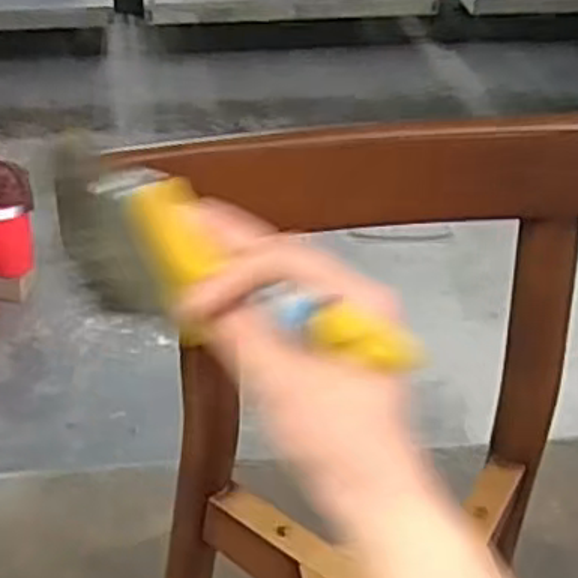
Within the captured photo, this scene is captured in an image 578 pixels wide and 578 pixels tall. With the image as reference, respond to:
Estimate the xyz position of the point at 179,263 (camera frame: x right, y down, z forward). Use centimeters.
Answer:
(-5.4, -1.2, 43.3)

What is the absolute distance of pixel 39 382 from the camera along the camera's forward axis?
2.209 metres

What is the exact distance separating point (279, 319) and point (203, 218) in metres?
0.081

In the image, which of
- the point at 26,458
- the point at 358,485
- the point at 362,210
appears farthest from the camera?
the point at 26,458

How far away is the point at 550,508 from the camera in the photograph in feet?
5.054

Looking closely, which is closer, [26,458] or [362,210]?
[362,210]

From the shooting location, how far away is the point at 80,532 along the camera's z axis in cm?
128.2

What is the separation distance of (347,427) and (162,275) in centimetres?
12.2

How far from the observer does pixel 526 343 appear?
64.9cm

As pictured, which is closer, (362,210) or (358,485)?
(358,485)

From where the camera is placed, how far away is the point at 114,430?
6.787 feet

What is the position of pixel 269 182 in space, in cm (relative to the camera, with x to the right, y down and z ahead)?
(-1.3, -6.6, 55.6)

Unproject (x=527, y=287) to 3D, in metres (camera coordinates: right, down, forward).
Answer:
(0.161, -0.001, 0.629)

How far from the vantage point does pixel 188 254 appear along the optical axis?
17.02 inches

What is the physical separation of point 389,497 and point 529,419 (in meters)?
0.336

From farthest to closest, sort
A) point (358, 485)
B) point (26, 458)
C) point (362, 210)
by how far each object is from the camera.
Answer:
point (26, 458) > point (362, 210) > point (358, 485)

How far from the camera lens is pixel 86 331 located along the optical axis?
2.247 metres

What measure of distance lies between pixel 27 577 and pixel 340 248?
1.547 meters

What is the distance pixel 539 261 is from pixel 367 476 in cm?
29.3

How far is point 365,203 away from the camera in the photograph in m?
0.566

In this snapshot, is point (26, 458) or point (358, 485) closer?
point (358, 485)

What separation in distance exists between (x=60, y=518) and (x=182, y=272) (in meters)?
0.982

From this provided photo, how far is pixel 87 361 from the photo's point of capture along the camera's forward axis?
7.389 ft
